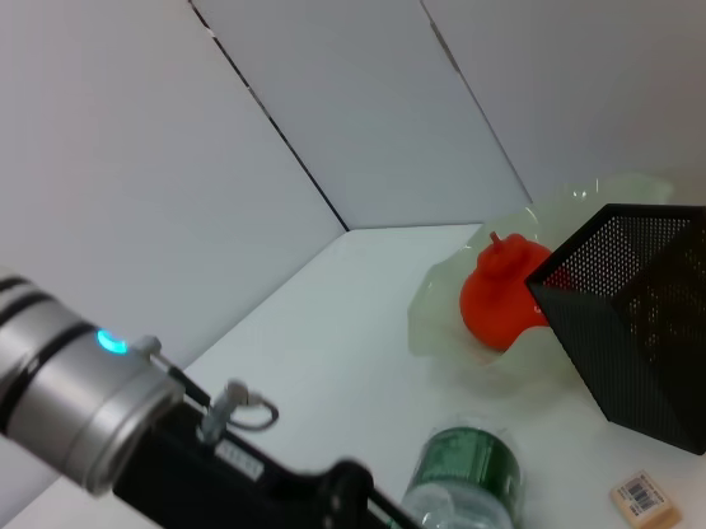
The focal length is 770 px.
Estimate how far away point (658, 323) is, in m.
0.378
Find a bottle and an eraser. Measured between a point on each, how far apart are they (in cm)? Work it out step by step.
Bottle: pixel (470, 514), depth ≈ 38.4 cm
Eraser: pixel (645, 504), depth ≈ 38.4 cm
Offset across the image ≈ 8.7 cm
Depth offset = 38.4 − 38.4 = 0.0 cm
Total distance = √(offset across the image² + depth offset²) = √(8.7² + 0.0²) = 8.7 cm
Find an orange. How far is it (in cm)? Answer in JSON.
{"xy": [504, 294], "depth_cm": 56.8}
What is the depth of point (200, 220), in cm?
98.6
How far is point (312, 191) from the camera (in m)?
1.060
